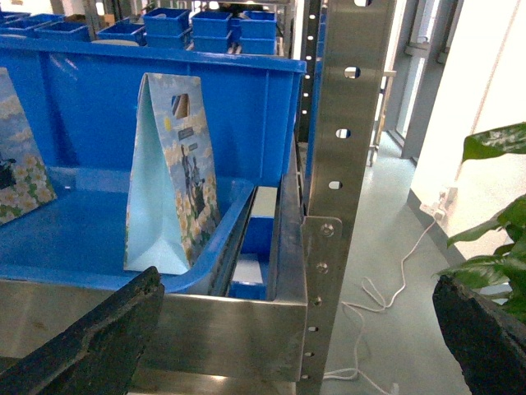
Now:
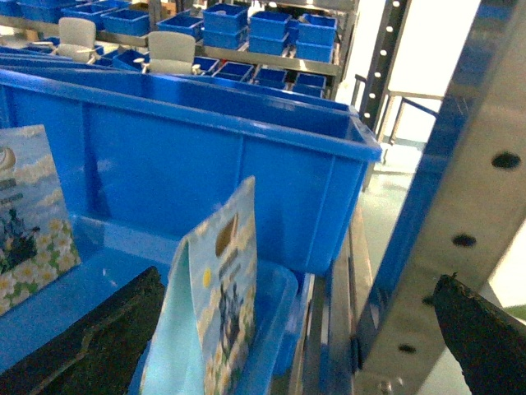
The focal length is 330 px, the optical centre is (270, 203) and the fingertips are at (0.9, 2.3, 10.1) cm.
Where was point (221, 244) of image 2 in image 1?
[177, 111]
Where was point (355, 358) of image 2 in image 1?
[302, 213]
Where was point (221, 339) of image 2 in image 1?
[188, 194]
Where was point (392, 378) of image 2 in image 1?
[331, 218]
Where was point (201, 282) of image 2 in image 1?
[163, 122]
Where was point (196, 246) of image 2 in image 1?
[154, 86]
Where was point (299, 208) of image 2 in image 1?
[247, 122]
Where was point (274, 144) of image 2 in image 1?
[217, 71]
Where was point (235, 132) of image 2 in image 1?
[182, 61]
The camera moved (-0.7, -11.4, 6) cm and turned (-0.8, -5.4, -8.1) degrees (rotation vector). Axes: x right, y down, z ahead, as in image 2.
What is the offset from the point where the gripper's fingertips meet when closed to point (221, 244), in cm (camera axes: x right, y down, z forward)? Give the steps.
Same point in image 1: (177, 111)
Lens distortion: small
Without the rotation = (177, 111) rotated by (0.8, 5.4, 8.1) degrees = (223, 98)
Disparity in y = 98 - 244 = -146 px
Pixels from centre = 98 - 203 = -105 px
Depth = (focal length · move down - pixels from centre · move ahead) / disparity = (330 · (-11.4) - (-105) · 6) / (-146) = (-3762 - (-630)) / (-146) = -3132 / (-146) = 21.5 cm
Right of the camera = (x - centre x) · depth / focal length = (221 - 270) · 21.5 / 330 = -3.2 cm
Down from the camera = (y - centre y) · depth / focal length = (244 - 203) · 21.5 / 330 = 2.7 cm
Offset = (right, down, depth) - fingertips = (-3.2, 2.7, 21.5) - (0.9, 2.3, 10.1) = (-4.1, 0.4, 11.4) cm
Between the fingers? no
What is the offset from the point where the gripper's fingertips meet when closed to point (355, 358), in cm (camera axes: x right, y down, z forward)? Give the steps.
Same point in image 1: (302, 213)
Lens distortion: small
Without the rotation = (302, 213) rotated by (0.8, 5.4, 8.1) degrees = (332, 215)
Disparity in y = 215 - 358 = -143 px
Pixels from centre = 215 - 203 = 12 px
Depth = (focal length · move down - pixels from centre · move ahead) / disparity = (330 · (-11.4) - 12 · 6) / (-143) = (-3762 - 72) / (-143) = -3834 / (-143) = 26.8 cm
Right of the camera = (x - centre x) · depth / focal length = (355 - 270) · 26.8 / 330 = 6.9 cm
Down from the camera = (y - centre y) · depth / focal length = (358 - 203) · 26.8 / 330 = 12.6 cm
Offset = (right, down, depth) - fingertips = (6.9, 12.6, 26.8) - (0.9, 2.3, 10.1) = (6.0, 10.3, 16.7) cm
Between the fingers? no
